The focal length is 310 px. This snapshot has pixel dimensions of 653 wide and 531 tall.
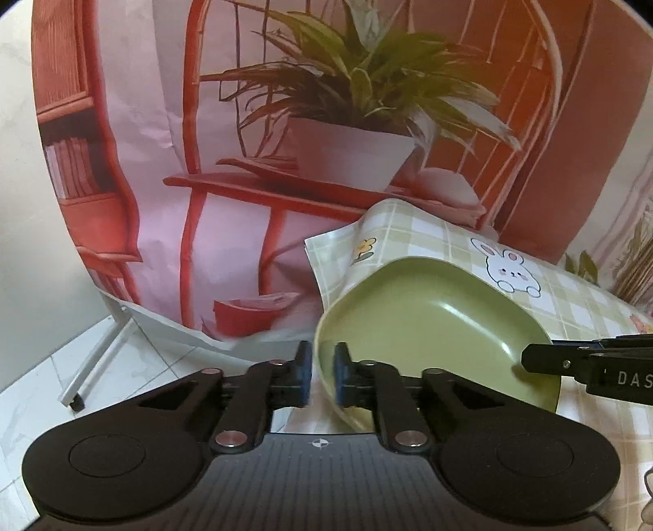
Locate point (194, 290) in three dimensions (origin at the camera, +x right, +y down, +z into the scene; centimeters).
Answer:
(-17.4, 2.5, 40.5)

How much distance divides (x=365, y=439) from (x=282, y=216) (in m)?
0.327

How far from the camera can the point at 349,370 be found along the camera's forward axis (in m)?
0.105

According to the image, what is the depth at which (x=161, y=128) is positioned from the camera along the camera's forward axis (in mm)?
280

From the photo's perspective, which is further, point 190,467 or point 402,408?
point 402,408

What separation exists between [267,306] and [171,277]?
0.505 ft

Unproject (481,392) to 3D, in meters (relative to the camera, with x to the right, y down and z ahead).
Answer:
(0.049, 0.035, 0.073)

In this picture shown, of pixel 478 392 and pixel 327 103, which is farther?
pixel 327 103

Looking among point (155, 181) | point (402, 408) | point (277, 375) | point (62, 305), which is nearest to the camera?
point (402, 408)

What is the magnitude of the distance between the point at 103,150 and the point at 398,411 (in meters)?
0.424

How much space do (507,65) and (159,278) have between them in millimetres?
514

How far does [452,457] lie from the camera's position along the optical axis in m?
0.047

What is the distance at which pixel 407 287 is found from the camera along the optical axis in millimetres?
185

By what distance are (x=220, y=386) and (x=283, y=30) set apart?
276mm

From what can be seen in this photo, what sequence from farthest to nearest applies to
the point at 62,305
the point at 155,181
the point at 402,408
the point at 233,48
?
the point at 62,305
the point at 155,181
the point at 233,48
the point at 402,408

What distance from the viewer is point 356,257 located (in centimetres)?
25.8

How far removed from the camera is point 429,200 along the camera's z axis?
1.027ft

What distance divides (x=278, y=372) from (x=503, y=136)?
0.291 meters

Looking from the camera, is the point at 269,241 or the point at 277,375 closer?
the point at 277,375

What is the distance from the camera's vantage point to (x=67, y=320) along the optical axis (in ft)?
1.862

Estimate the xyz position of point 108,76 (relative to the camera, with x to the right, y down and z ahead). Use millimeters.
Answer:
(-238, -227, 222)

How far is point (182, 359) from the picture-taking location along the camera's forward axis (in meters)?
0.639

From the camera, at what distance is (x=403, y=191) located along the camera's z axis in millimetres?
314
